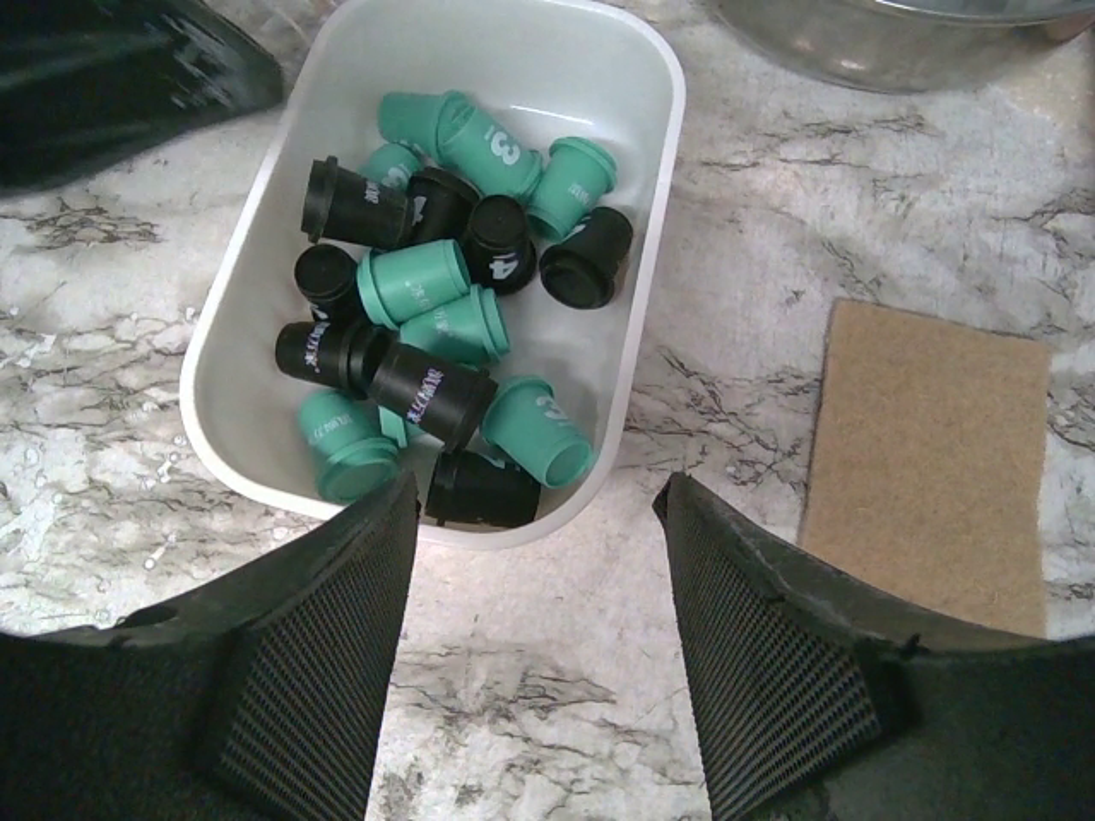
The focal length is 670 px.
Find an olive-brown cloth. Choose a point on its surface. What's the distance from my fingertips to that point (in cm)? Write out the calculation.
Where the fingertips would meet: pixel (526, 496), depth ~ 14.9 cm
Olive-brown cloth: pixel (929, 443), depth ~ 30.1 cm
Forward = object depth - fingertip depth = 30.1 - 14.9 = 15.2 cm
Right of the fingertips ~ 17.6 cm
Down from the fingertips ~ -0.5 cm
Straight-line distance = sqrt(forward**2 + right**2 + down**2) = sqrt(15.2**2 + 17.6**2 + (-0.5)**2) = 23.3 cm
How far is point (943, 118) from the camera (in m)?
0.360
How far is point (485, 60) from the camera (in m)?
0.300
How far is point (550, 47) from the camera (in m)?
0.317
